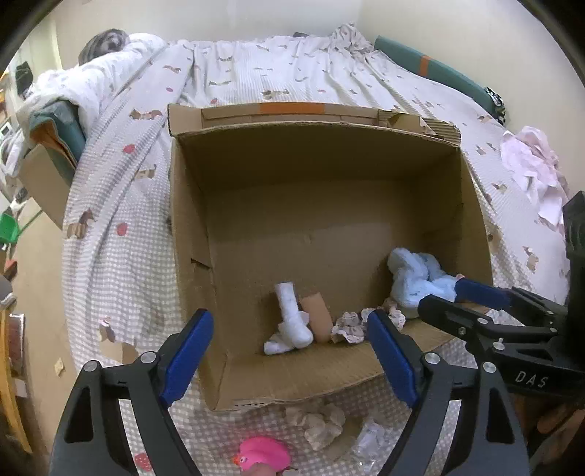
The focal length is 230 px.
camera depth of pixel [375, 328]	10 centimetres
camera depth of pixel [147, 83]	39 centimetres
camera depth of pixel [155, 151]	34 centimetres
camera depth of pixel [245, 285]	22 centimetres
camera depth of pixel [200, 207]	19 centimetres
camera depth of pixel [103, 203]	27 centimetres
